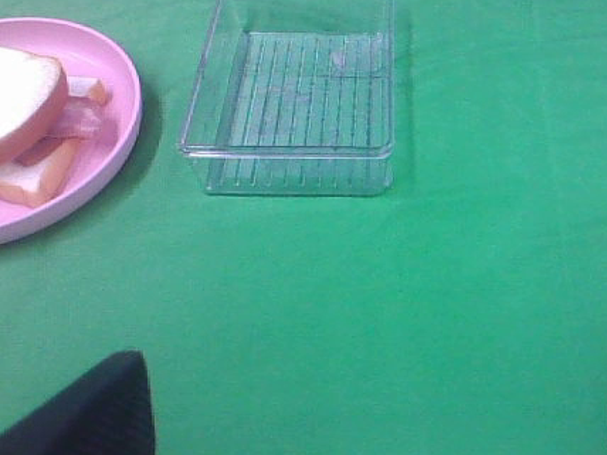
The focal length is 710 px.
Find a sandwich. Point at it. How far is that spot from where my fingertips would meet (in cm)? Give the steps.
Where the fingertips would meet: pixel (375, 393), depth ≈ 12.0 cm
Sandwich: pixel (7, 121), depth ≈ 43.3 cm
Forward = object depth − fingertip depth = 43.3 − 12.0 = 31.3 cm
Right of the fingertips ≈ -22.2 cm
Down from the fingertips ≈ -8.5 cm
Distance = √(forward² + right² + down²) = √(31.3² + (-22.2)² + (-8.5)²) = 39.3 cm
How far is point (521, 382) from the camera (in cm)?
37.9
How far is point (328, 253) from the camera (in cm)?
43.3
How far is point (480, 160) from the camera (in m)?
0.481
